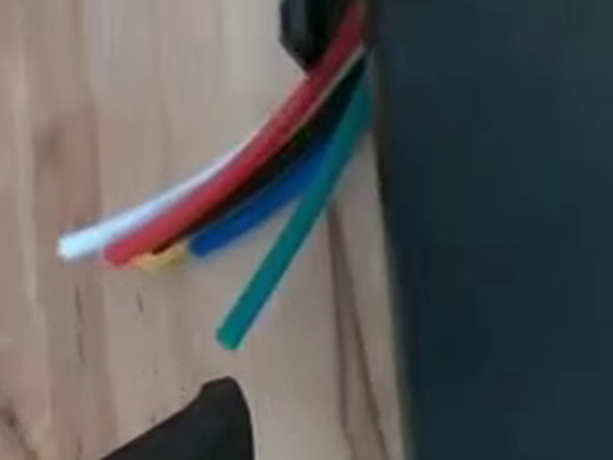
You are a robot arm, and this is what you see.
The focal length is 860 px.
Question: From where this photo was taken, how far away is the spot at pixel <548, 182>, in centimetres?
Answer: 9.1 cm

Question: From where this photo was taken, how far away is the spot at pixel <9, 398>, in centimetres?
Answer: 19.6 cm

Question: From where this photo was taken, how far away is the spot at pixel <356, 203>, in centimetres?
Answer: 18.6 cm

